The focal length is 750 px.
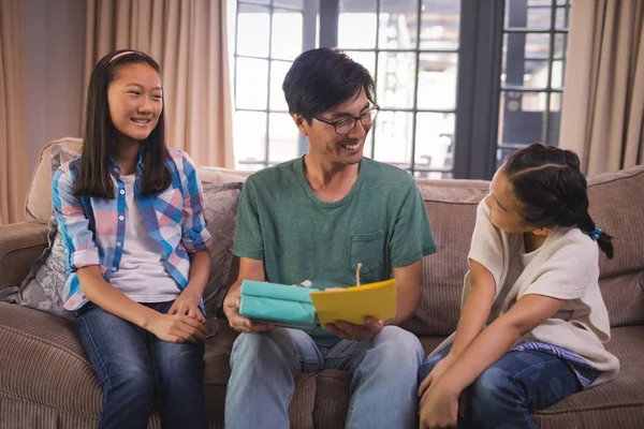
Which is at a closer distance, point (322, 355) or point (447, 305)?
point (322, 355)

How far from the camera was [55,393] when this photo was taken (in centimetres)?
176

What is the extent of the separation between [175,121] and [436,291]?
85.0 inches

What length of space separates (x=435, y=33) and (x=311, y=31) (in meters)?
0.69

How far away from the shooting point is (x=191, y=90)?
12.8 feet

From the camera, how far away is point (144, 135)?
197 centimetres

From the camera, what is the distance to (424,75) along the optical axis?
164 inches

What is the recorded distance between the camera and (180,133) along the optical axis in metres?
3.91

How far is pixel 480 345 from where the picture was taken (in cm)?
161

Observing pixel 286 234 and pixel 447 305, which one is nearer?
pixel 286 234

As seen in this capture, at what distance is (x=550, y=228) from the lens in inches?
67.8

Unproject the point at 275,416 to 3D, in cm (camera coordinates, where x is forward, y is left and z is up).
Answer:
(154, 10, -42)

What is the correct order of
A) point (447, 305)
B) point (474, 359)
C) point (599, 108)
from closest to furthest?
point (474, 359)
point (447, 305)
point (599, 108)

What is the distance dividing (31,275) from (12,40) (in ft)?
6.28

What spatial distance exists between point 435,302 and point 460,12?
2258 millimetres

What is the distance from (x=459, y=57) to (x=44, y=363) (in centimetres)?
287

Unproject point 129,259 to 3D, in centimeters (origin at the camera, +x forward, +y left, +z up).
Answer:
(197, 51, -12)

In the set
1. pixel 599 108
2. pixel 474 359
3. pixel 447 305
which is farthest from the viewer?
pixel 599 108

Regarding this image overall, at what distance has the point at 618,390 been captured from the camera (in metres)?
1.68

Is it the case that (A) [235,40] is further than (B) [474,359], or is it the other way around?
(A) [235,40]

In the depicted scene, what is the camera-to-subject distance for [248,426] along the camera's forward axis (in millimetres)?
1518

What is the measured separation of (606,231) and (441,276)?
50 centimetres

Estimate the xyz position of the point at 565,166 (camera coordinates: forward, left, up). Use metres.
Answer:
(1.67, -0.54, 0.11)
